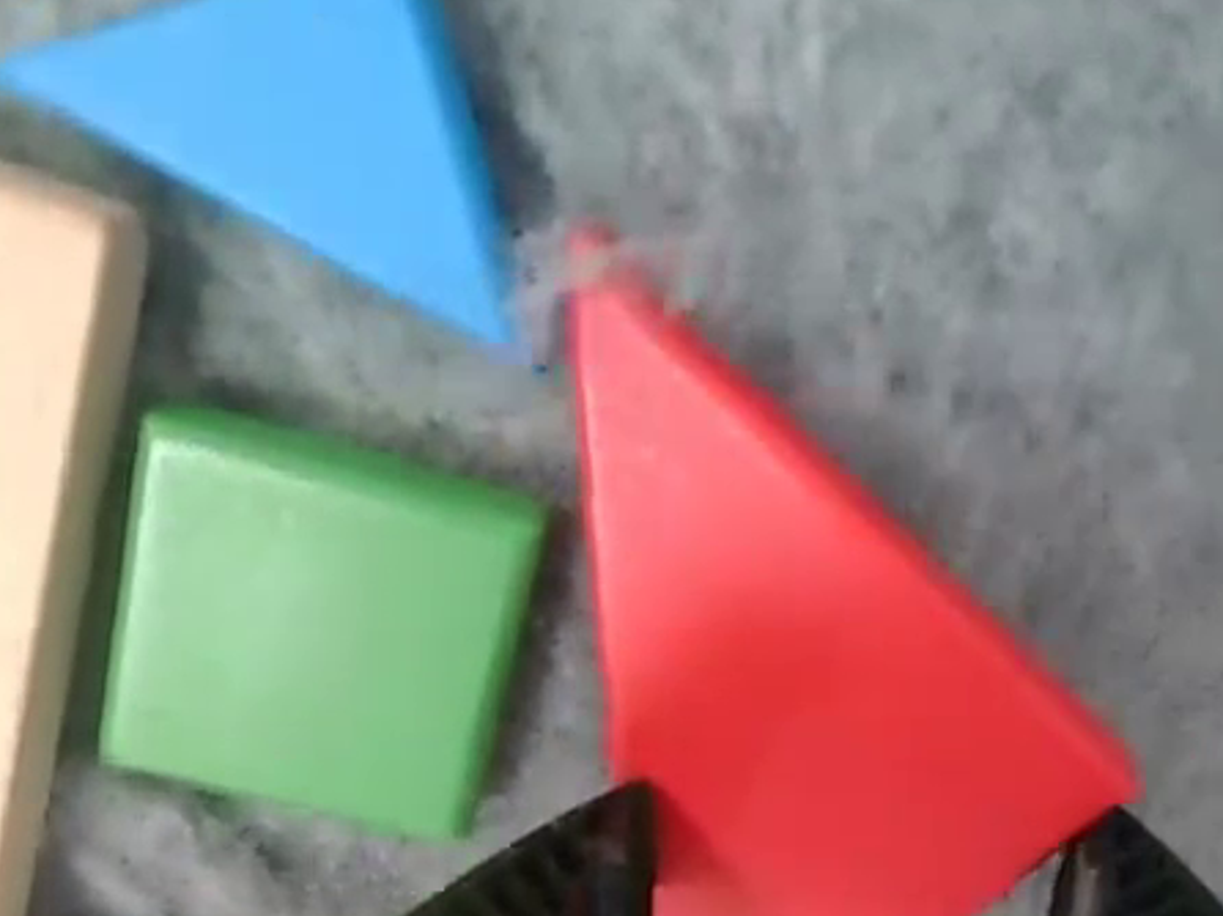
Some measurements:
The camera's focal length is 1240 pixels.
If you reflected this image in a mirror held along its side edge, would the reflection show the red triangle at <862, 758> to the left or right of the green square at <327, 593>?
left

From the camera's view, the green square at <327, 593> is not on which side of the red triangle at <862, 758>: right or left?
right

